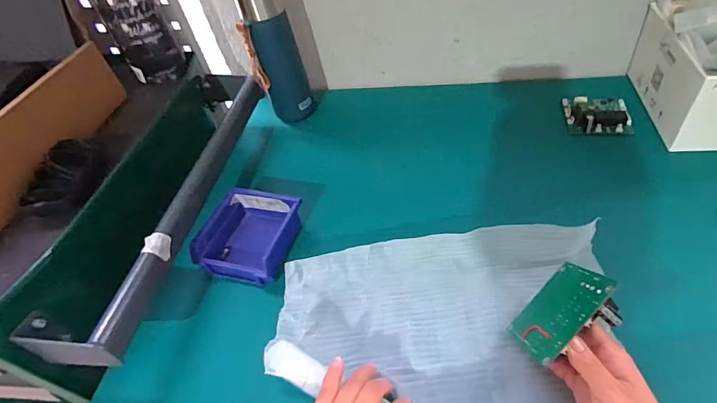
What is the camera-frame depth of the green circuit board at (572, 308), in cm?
37.9
